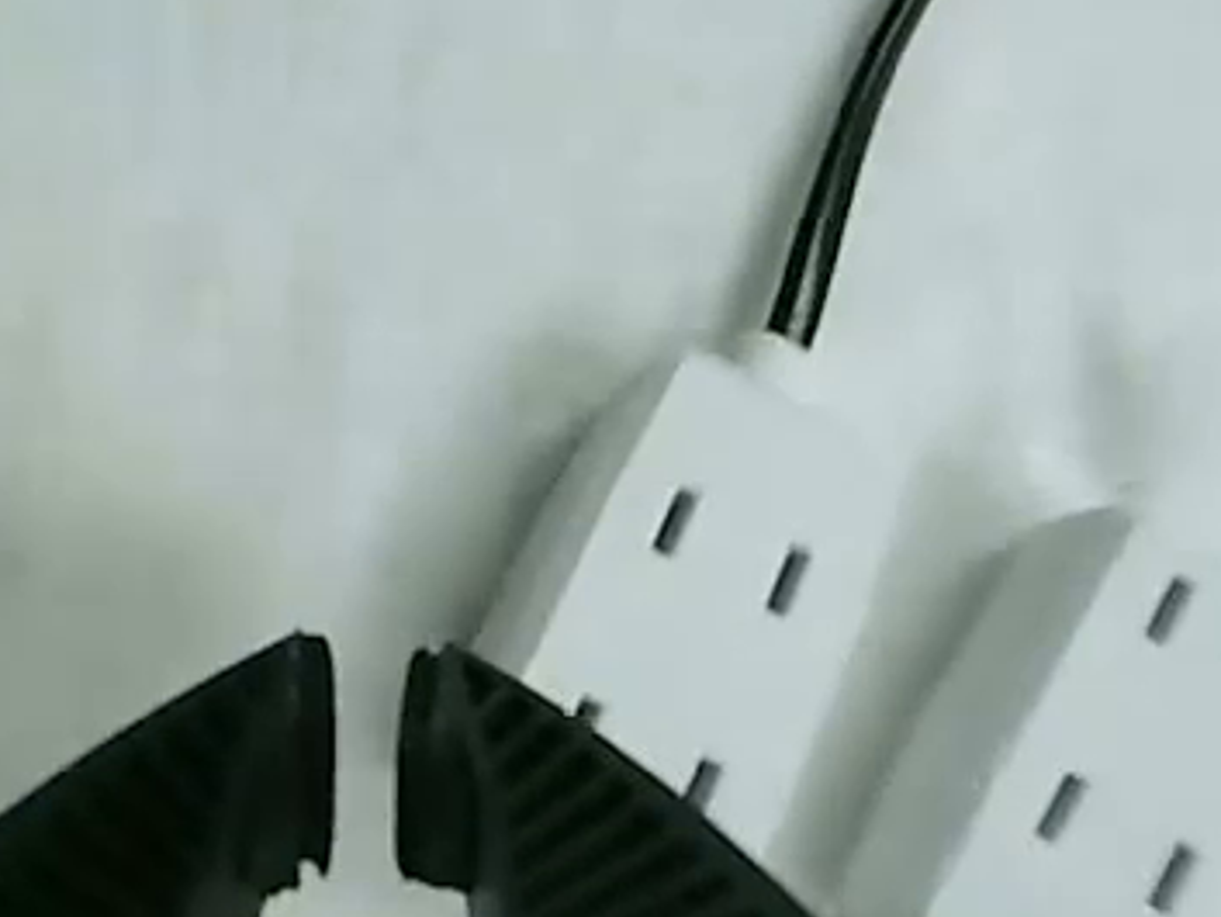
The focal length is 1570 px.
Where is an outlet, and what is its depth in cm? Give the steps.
Position in the image: (693, 583)
Opposite edges: (564, 468), (854, 649)
Span in the image = √((854 - 564)² + (649 - 468)²) = 342 px
Real span ≈ 3.3 cm
Depth = focal length · real span / span in the image = 1570 · 3.3 / 342 = 15.1 cm
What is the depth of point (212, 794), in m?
0.11
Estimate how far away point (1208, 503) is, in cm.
16.9
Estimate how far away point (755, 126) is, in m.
0.17
